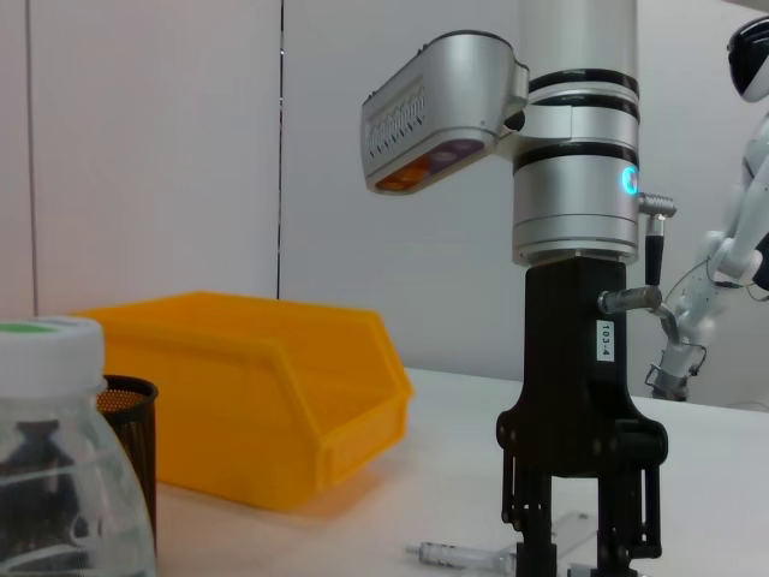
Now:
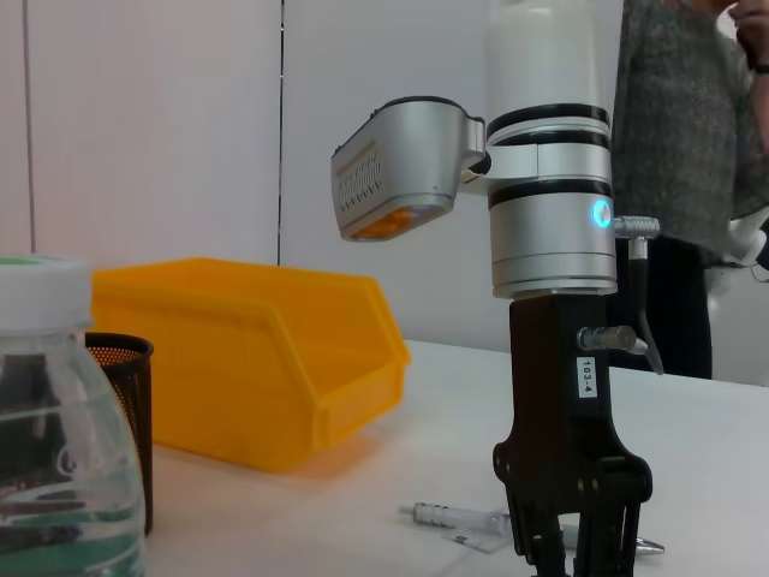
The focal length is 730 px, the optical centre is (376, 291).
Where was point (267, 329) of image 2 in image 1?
[270, 368]
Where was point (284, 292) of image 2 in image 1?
[285, 327]
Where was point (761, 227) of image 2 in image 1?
[757, 247]
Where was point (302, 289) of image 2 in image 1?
[303, 323]
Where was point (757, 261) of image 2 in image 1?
[754, 280]
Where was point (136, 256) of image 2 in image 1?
[137, 291]
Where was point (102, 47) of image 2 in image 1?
[103, 86]
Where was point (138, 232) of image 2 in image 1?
[139, 267]
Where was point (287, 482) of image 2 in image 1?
[292, 521]
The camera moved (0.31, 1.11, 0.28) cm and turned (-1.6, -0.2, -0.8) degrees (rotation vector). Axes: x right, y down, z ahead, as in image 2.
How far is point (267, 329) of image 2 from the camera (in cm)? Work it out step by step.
In image 1: (270, 368)
Lens distortion: small
With the camera's turn undone = (270, 368) rotated by (1.6, 0.2, 0.8) degrees = (272, 346)
Parallax in y = 346 - 329 = 17 px
Pixels from centre = 346 - 291 = 55 px
Depth = (focal length × move down - pixels from centre × move ahead) / parallax = (730 × 1.11 - 55 × 0.28) / 17 = (810.3 - 15.4) / 17 = 794.9 / 17 = 46.8 cm
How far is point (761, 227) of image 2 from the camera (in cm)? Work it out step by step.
In image 1: (757, 247)
Lens distortion: small
With the camera's turn undone = (757, 247) rotated by (1.6, 0.2, 0.8) degrees = (762, 232)
Parallax in y = 232 - 227 = 5 px, too small to triangulate
Depth by eye ≈ 177.0 cm
